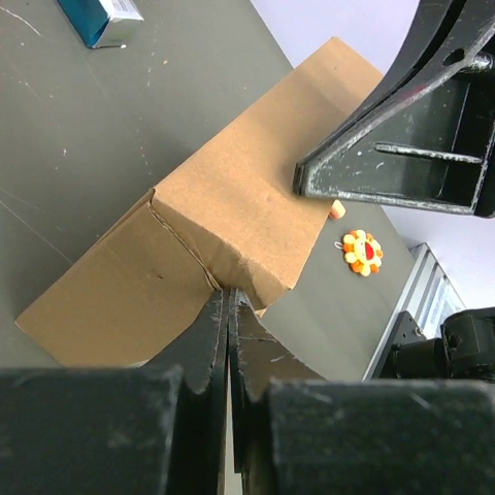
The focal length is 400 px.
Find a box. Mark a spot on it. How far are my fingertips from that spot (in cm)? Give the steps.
Where the fingertips would meet: at (228, 300), depth ≈ 14.9 cm
Box: at (224, 222), depth ≈ 14.6 cm
Ahead = object depth - fingertip depth = 14.6 - 14.9 = -0.3 cm
Right of the fingertips ≈ -0.2 cm
Down from the fingertips ≈ -2.9 cm
Straight-line distance = √(ahead² + right² + down²) = √((-0.3)² + (-0.2)² + (-2.9)²) = 2.9 cm
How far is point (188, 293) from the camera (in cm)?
16.2
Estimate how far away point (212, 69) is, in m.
0.521
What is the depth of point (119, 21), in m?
0.382
